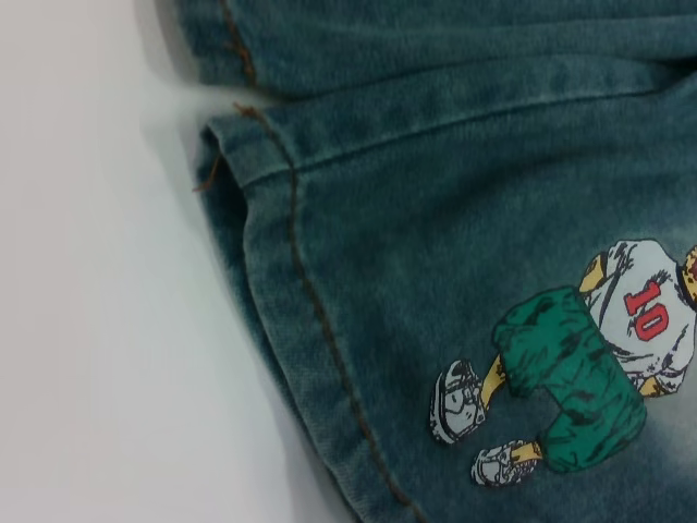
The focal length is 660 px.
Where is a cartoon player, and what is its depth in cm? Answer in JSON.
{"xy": [588, 361], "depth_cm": 21.4}
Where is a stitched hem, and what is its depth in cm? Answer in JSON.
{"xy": [295, 274], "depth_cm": 17.8}
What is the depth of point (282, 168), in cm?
17.7
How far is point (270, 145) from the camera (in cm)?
17.5
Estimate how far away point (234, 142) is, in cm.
17.0
